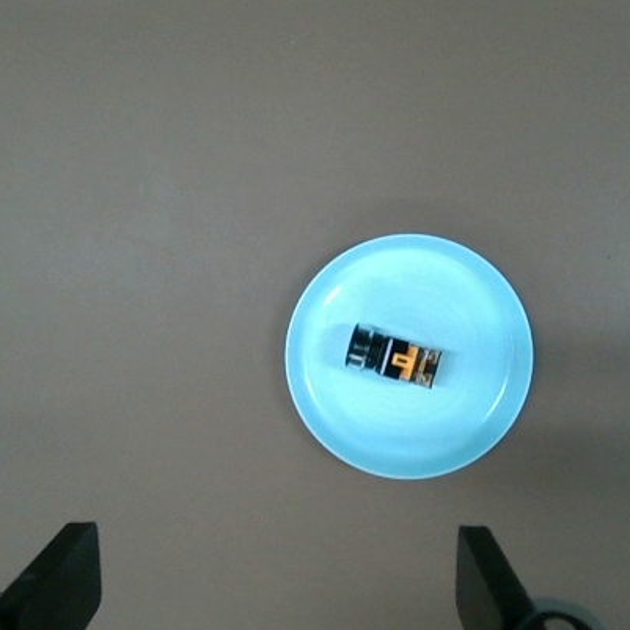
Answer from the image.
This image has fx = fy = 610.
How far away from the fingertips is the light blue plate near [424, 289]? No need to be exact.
33 centimeters

